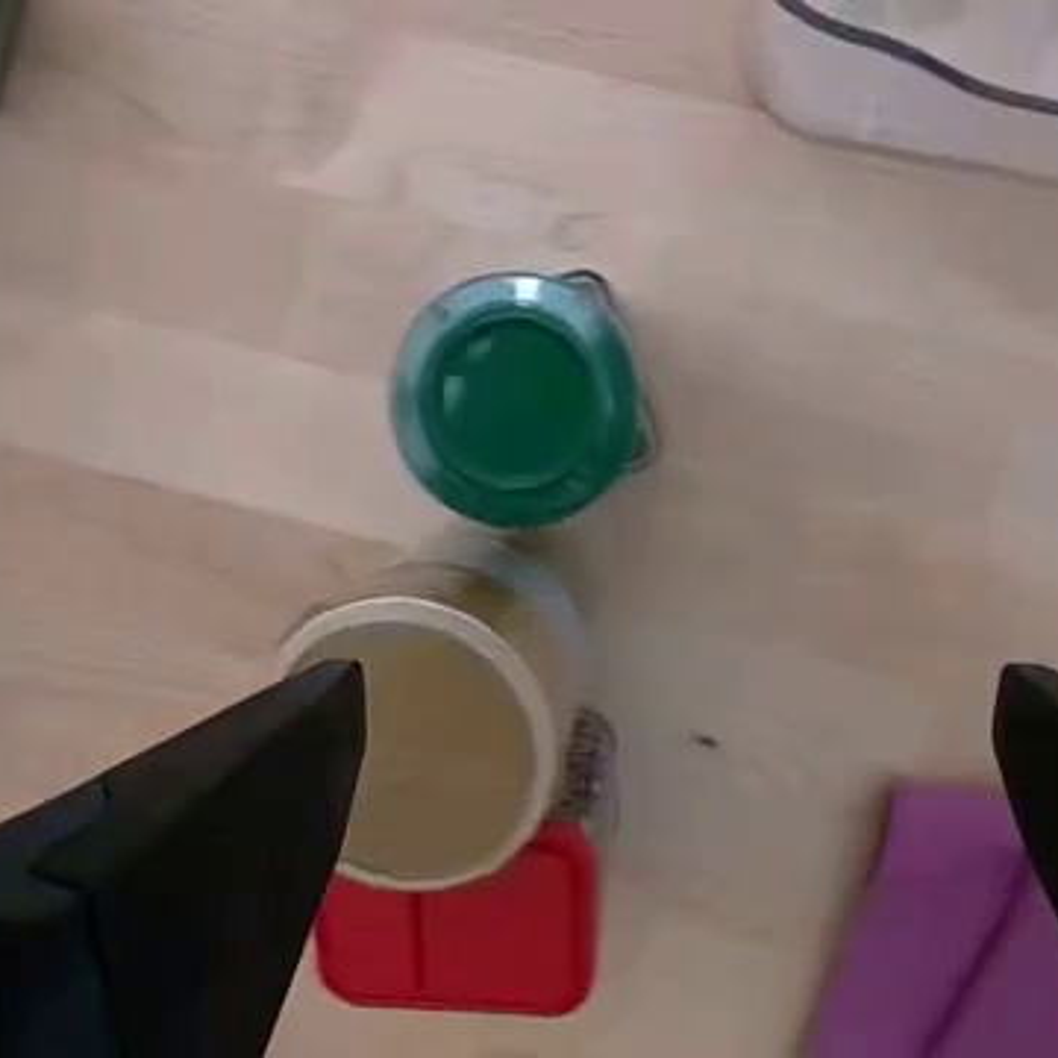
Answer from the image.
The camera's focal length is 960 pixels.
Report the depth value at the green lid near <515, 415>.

The green lid near <515, 415> sits about 16 centimetres away.

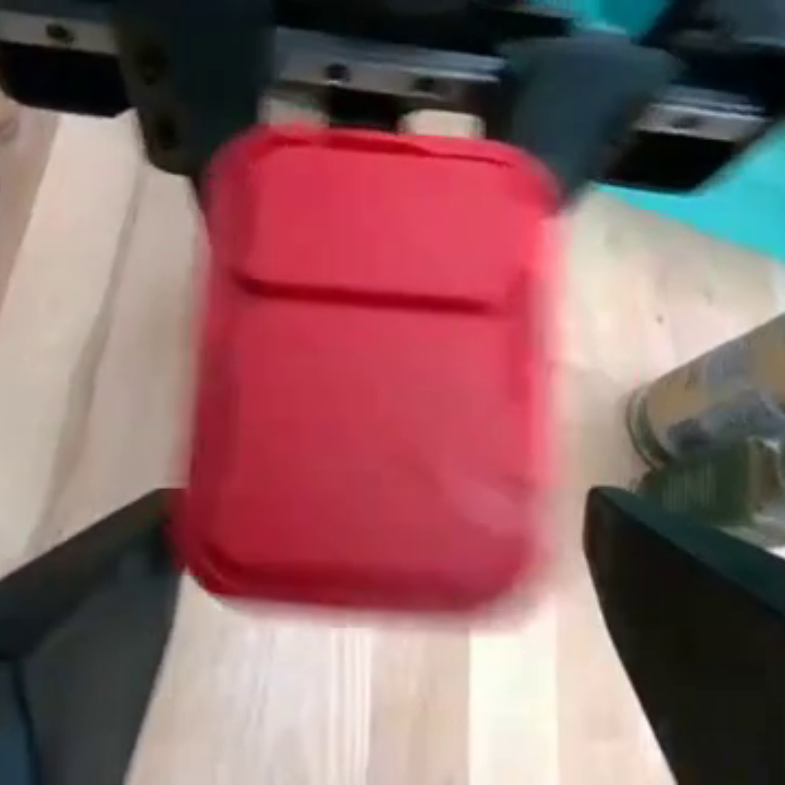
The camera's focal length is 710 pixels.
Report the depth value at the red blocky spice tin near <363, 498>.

The red blocky spice tin near <363, 498> sits about 9 centimetres away.

